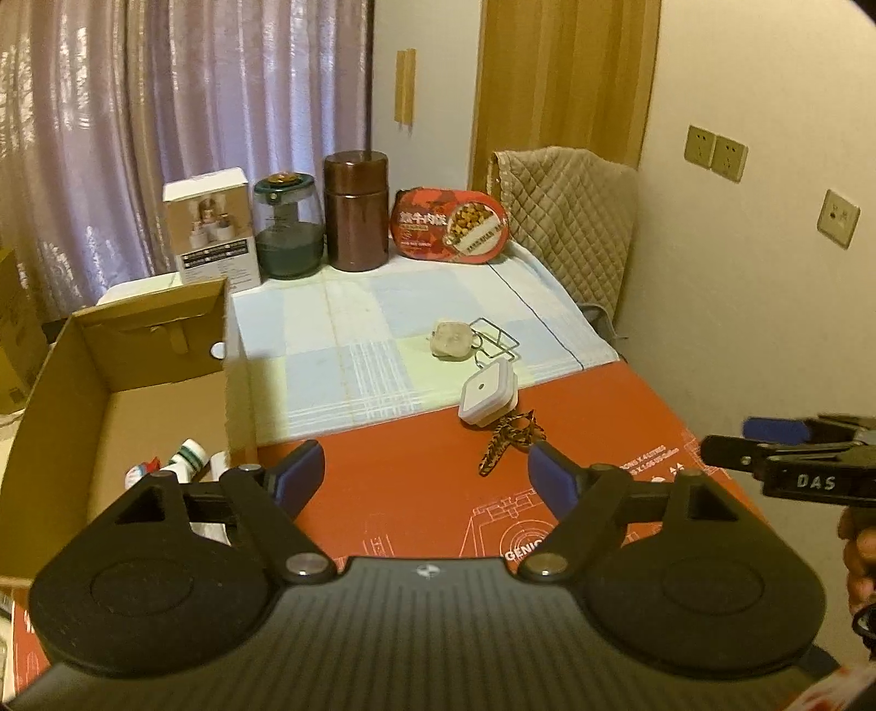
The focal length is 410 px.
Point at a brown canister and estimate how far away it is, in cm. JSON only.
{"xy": [357, 176], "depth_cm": 59.6}
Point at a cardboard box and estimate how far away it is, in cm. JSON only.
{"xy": [208, 208], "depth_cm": 51.3}
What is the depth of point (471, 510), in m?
0.351
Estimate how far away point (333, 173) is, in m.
0.595
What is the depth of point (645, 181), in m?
0.903
